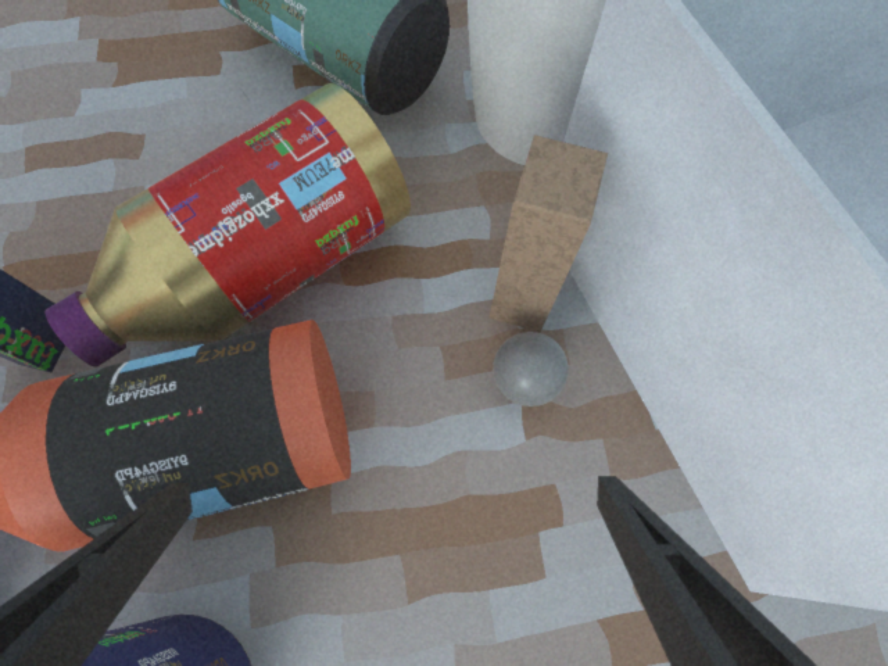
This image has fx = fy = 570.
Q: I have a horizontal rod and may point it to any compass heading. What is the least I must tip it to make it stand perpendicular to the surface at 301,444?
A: 50°
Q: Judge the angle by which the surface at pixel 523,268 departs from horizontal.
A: 90°
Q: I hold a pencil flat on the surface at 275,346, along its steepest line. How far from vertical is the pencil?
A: 60°
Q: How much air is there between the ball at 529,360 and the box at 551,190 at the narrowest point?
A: 8 mm
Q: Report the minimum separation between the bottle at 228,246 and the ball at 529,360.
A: 76 mm
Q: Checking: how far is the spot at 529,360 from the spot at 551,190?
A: 77 mm
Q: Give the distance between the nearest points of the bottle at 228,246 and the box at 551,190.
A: 49 mm
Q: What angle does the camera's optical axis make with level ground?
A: 69°
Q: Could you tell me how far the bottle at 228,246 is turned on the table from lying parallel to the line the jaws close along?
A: 38°
